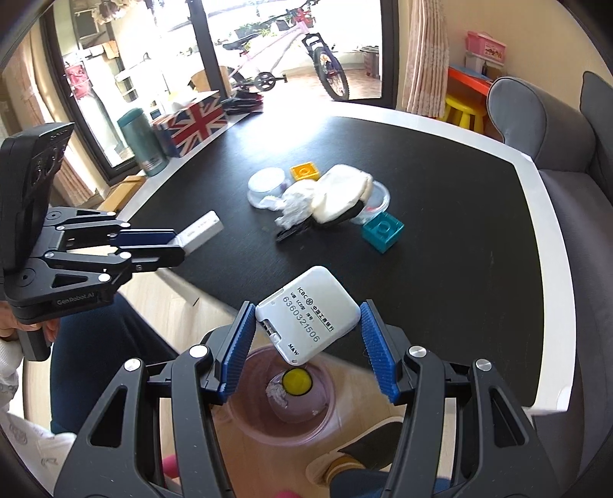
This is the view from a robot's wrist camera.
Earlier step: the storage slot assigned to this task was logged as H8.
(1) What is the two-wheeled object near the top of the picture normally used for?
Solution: Riding
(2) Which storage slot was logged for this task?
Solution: The storage slot logged for this task was H8.
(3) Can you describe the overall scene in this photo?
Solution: A gripper with blue-padded fingers holds a small white device beside a black table with a white border, while a second gripper on the left holds a white block. Assorted small items sit on the table, and a pinkish tub is on the floor below. A grey sofa is on the right, and a bicycle stands beyond the glass doors at the back.
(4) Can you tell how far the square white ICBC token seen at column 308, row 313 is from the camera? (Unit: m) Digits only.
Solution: 0.12
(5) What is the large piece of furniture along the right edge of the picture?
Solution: A grey sofa
